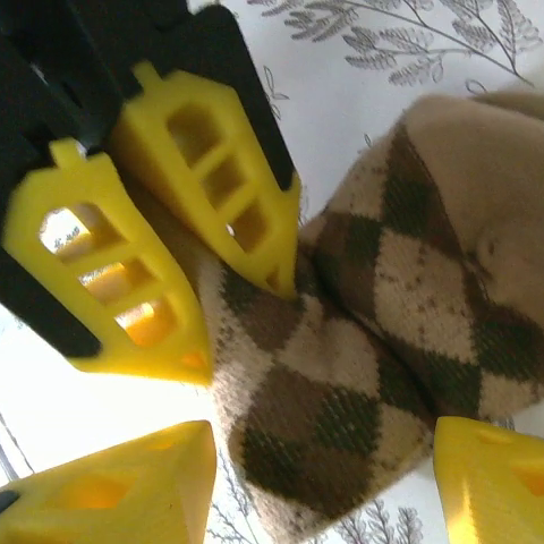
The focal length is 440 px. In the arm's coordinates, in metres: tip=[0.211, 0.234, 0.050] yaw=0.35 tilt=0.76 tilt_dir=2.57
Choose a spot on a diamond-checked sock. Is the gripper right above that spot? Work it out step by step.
Diamond-checked sock: at (407, 306)
Spot straight below the gripper: (325, 440)
Error right in the picture ≈ 0.013 m
Error up in the picture ≈ 0.028 m
Picture right, in the arm's axes = (cos(yaw), sin(yaw)) = (cos(0.35), sin(0.35)) = (0.939, 0.343)
Picture up, in the arm's axes = (-sin(yaw), cos(yaw)) = (-0.343, 0.939)
Move = error right · picture right + error up · picture up = 0.013 · (0.939, 0.343) + 0.028 · (-0.343, 0.939) = (0.003, 0.031) m
Goal = tip + move = (0.211, 0.234) + (0.003, 0.031) = (0.214, 0.265) m
Length of the move = √(0.003² + 0.031²) = 0.031 m
Lined up (within 0.02 m)? 0.031 ≥ 0.02, so no
